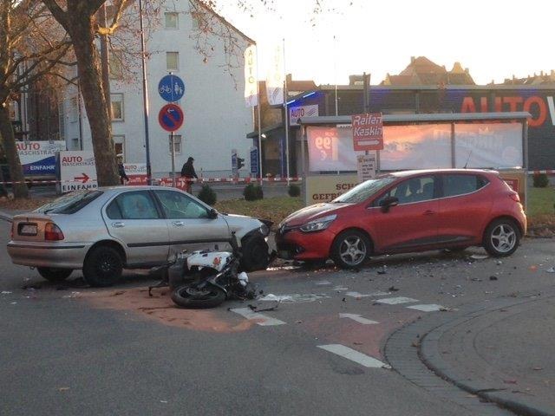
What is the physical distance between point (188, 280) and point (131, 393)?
4563 millimetres

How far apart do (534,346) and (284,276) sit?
569cm

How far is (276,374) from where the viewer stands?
6.88 metres

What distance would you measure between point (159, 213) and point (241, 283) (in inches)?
97.1

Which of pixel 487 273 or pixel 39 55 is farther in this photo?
pixel 39 55

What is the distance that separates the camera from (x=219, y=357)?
24.6 ft

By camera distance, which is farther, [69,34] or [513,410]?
[69,34]

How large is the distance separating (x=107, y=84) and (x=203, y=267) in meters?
15.4

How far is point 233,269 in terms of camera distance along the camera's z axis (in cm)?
1070

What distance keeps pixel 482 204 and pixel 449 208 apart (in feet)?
2.12

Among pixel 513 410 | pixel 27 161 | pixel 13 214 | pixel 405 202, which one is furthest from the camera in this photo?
pixel 27 161

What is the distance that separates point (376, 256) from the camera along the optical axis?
47.0 feet

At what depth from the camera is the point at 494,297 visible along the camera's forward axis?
10594 millimetres

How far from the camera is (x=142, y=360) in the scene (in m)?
7.38

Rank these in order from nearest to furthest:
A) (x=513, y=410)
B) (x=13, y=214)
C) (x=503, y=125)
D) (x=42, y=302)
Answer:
(x=513, y=410) → (x=42, y=302) → (x=503, y=125) → (x=13, y=214)

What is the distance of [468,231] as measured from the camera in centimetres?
1388

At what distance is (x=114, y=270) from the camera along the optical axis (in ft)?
39.6

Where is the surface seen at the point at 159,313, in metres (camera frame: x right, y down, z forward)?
(-1.42, 1.28, 9.84)

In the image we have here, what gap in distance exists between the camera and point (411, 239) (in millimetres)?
13477

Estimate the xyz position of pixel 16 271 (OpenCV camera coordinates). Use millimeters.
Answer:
(-4511, 1103, 14047)

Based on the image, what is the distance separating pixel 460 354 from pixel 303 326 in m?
2.04

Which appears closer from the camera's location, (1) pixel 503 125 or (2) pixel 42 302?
(2) pixel 42 302

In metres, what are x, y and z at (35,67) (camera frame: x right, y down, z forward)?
(-10.70, -6.24, 35.94)
